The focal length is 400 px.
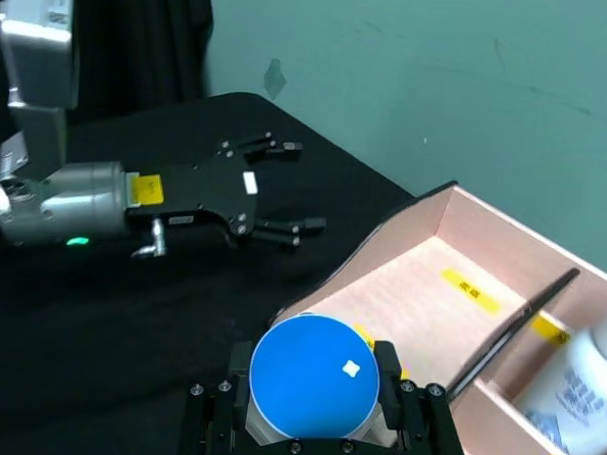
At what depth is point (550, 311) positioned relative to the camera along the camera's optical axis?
28.4 centimetres

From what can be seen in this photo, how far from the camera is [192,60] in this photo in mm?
852

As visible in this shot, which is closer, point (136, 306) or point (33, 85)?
point (33, 85)

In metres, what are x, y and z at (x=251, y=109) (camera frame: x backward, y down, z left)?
(-0.730, -0.214, 0.095)

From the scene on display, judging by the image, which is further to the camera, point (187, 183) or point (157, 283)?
point (157, 283)

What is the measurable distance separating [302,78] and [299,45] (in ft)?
0.17

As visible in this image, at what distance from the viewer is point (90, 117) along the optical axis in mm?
912

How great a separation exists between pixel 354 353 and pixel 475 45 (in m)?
0.40

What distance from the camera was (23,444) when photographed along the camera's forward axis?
0.28 metres

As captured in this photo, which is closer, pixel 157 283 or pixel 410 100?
pixel 157 283

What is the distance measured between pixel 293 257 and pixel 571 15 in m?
0.34

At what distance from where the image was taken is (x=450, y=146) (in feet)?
1.61

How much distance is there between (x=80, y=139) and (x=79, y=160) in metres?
0.07

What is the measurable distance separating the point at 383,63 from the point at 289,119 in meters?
0.23

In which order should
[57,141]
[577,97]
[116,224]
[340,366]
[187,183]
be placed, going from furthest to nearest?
[577,97]
[187,183]
[116,224]
[57,141]
[340,366]

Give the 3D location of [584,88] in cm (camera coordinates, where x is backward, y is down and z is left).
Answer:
(-36.2, -12.5, -25.1)

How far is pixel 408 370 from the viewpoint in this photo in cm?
26.0

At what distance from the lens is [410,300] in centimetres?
30.6

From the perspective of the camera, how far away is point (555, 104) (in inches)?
15.14

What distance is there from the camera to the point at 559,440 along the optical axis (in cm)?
21.0

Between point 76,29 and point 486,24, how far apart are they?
1.277 ft

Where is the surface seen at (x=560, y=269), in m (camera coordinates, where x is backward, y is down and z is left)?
(-0.284, 0.030, -0.180)

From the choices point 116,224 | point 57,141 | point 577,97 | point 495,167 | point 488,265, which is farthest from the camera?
point 495,167
